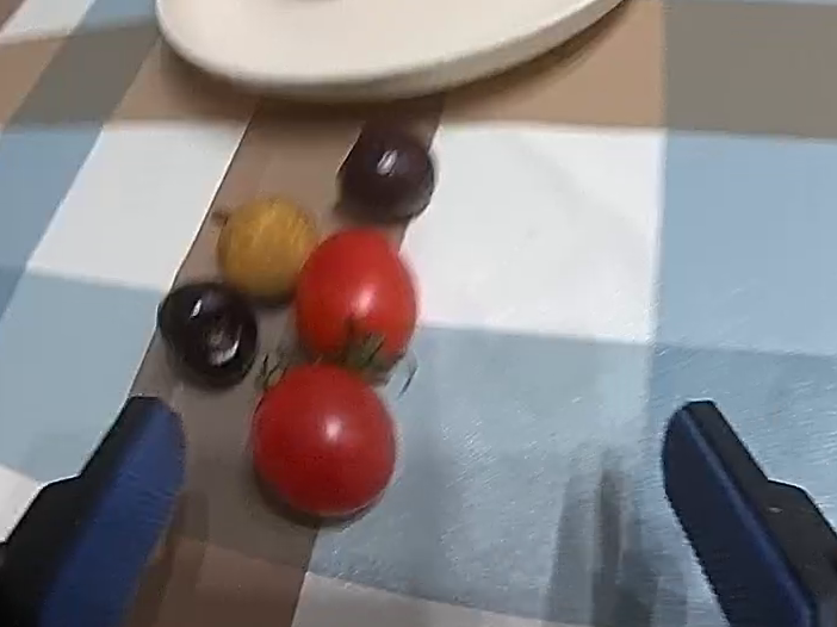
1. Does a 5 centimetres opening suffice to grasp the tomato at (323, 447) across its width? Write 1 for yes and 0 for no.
1
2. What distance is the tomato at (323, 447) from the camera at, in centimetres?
14
